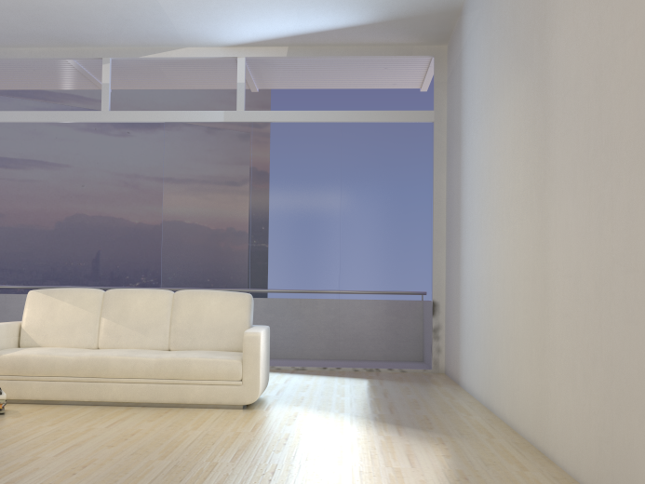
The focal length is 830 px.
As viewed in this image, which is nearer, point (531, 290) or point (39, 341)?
point (531, 290)

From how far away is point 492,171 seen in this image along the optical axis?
617cm

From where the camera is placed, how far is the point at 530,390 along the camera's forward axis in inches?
190

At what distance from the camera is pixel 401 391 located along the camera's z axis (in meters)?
7.21

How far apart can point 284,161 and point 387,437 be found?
4.86 metres

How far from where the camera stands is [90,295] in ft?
21.8

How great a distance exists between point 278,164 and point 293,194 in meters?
0.38

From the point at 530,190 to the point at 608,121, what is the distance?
4.70 ft

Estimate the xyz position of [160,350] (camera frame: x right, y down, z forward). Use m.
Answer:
(-1.28, 0.86, 6.44)

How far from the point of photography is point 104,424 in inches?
200

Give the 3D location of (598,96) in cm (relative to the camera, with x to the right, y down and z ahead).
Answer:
(118, -62, 360)

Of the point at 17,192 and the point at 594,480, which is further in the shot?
the point at 17,192

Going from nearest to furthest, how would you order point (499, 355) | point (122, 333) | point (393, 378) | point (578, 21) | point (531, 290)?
point (578, 21)
point (531, 290)
point (499, 355)
point (122, 333)
point (393, 378)

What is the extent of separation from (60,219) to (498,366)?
9.97 metres

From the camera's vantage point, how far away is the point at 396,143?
9.16 metres

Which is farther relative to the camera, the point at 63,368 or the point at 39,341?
the point at 39,341

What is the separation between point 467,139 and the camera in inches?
295

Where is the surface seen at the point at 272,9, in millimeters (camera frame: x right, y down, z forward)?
(-490, -2250, 8036)

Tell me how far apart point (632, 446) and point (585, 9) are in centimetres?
195

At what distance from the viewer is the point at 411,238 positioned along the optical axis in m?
9.09

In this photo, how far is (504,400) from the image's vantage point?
5.57 m

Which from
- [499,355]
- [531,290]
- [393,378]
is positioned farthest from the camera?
[393,378]

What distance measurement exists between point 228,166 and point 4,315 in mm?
3637
